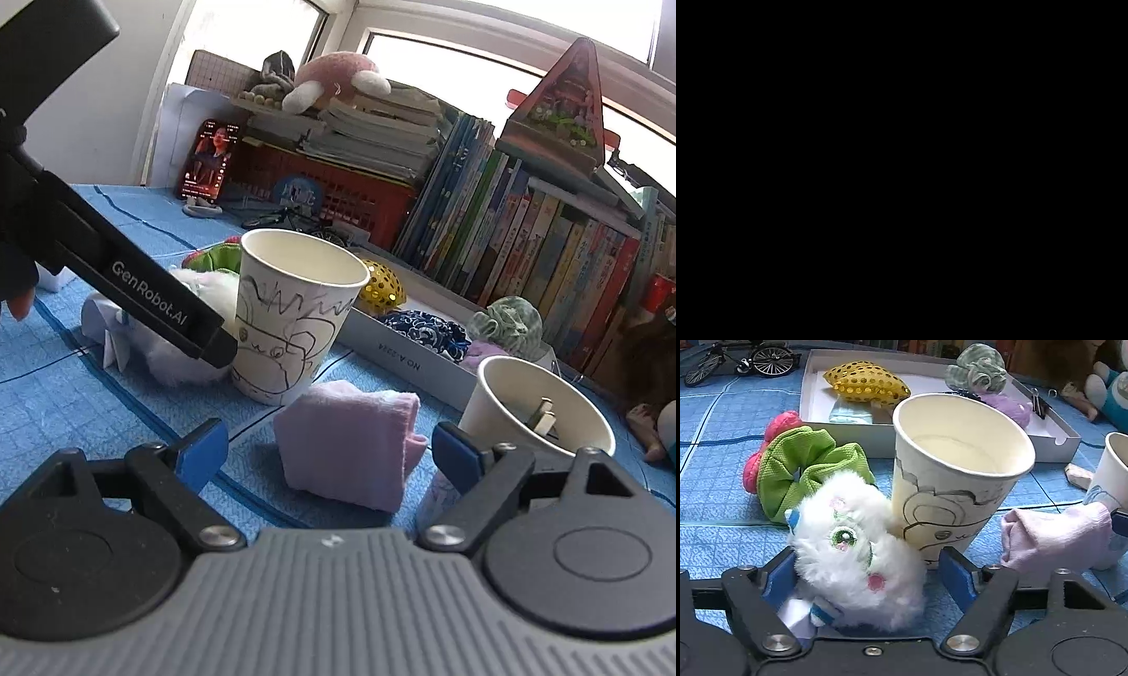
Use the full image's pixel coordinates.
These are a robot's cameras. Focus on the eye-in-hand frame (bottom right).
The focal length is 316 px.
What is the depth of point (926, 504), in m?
0.154
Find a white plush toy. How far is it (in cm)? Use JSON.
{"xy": [858, 555], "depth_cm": 14.4}
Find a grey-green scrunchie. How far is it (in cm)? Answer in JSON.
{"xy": [977, 372], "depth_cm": 35.7}
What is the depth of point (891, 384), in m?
0.308
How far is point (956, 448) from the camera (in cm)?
18.6
